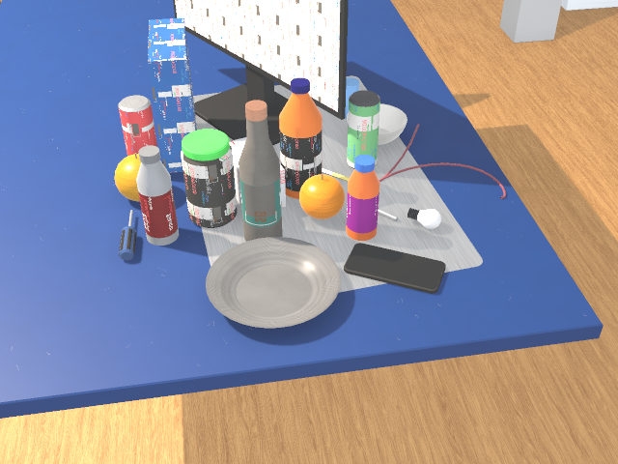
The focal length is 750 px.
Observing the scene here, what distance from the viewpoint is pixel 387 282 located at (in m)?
1.087

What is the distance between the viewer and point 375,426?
1.905 metres

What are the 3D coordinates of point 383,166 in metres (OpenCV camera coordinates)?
(0.133, -0.116, 1.329)

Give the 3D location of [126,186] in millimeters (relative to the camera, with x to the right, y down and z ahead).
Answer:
(-293, -74, 1207)

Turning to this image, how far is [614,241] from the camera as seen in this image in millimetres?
2480

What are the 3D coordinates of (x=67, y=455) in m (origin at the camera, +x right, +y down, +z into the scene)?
(-0.595, 0.550, 1.846)

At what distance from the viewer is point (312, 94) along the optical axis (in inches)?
50.49

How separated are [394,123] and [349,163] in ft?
0.504

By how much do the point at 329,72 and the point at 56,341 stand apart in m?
0.592

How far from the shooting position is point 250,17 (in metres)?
1.332

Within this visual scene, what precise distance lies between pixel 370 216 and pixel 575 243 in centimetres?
155.3

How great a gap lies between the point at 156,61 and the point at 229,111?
29.5cm

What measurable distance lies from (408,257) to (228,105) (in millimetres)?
557

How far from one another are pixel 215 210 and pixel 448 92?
63.0cm

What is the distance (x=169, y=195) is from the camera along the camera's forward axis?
111.9cm

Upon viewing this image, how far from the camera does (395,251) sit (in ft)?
3.716

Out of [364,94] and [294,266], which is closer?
[294,266]

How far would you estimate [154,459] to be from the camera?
6.019 ft

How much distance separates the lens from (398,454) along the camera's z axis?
6.034 feet
